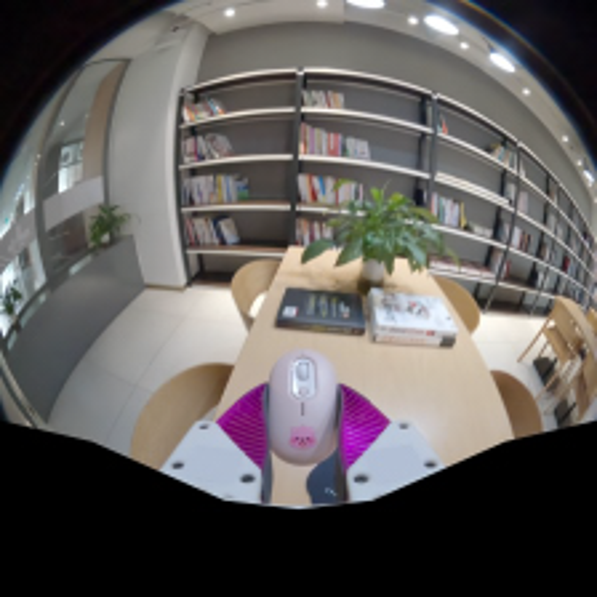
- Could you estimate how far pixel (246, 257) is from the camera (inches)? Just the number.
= 97.1
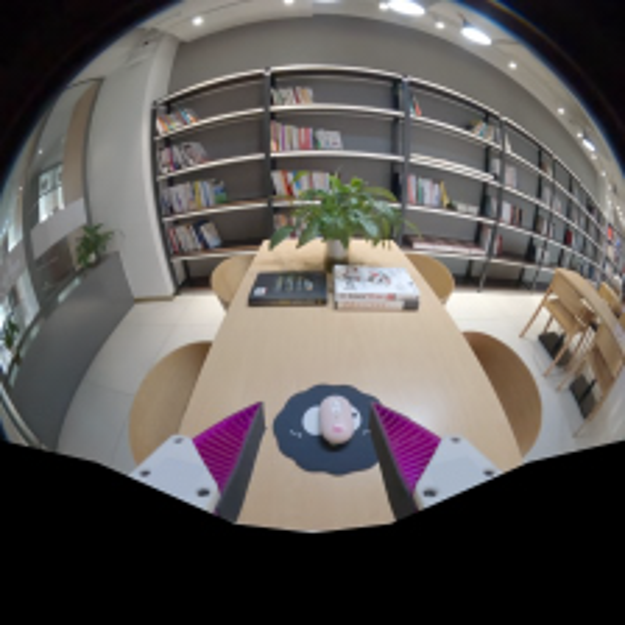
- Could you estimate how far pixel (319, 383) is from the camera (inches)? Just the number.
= 20.1
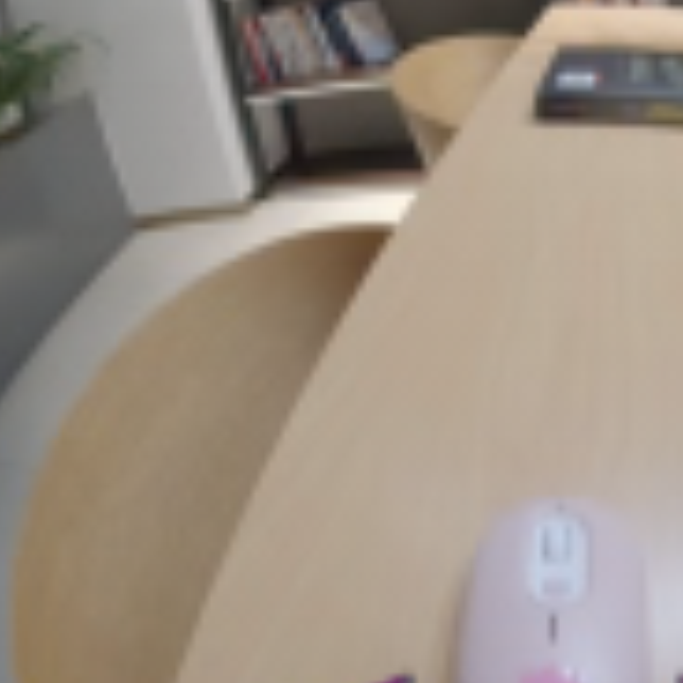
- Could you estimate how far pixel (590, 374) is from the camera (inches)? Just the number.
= 11.4
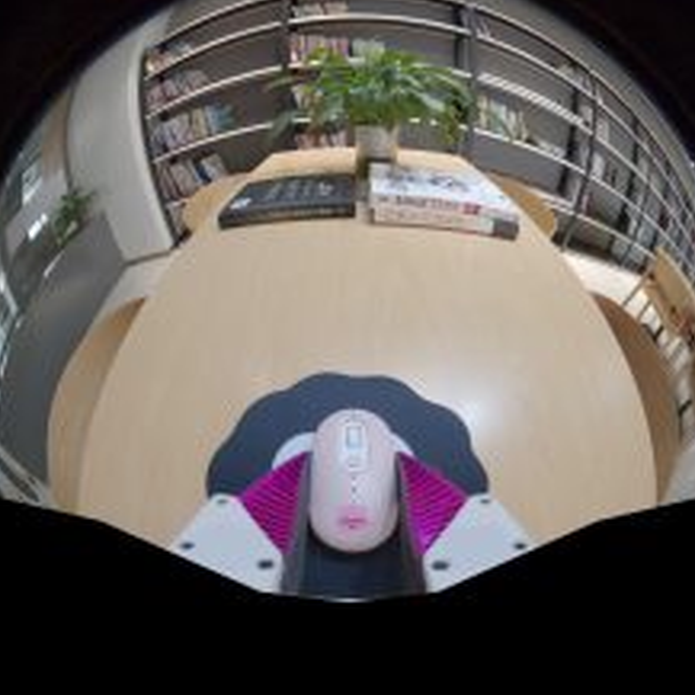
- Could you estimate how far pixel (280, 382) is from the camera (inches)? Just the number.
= 9.9
